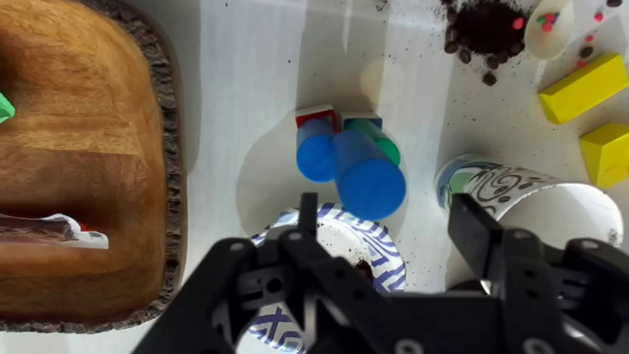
**Question:** The surface at column 409, row 130 vs the round blue block at pixel column 371, row 190: is the first one nearer the camera?
**Answer:** no

**Question:** The surface at column 476, row 271 vs the surface at column 223, row 61: is the first one nearer the camera?
**Answer:** yes

**Question:** The surface at column 95, row 267 vs the surface at column 418, row 254: is the first one nearer the camera?
**Answer:** yes

